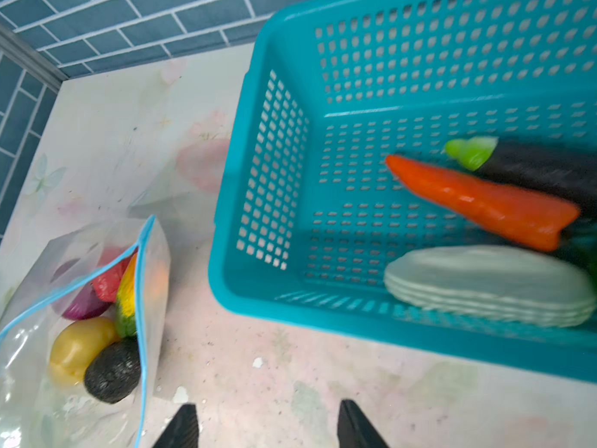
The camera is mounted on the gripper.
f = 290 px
[request] Is your hand currently to the right of the eggplant?
(1) Yes (2) No
[reply] 2
[request] To bring the orange pepper to the eggplant, should the robot move it toward the left or the right side of the image?
(1) left (2) right
[reply] 2
[request] Hey, if I want the gripper to line up with the orange pepper, should it head down or up in the picture?
(1) up (2) down
[reply] 1
[request] Which vertical direction in image space decreases the gripper's distance from the eggplant?
(1) up (2) down
[reply] 1
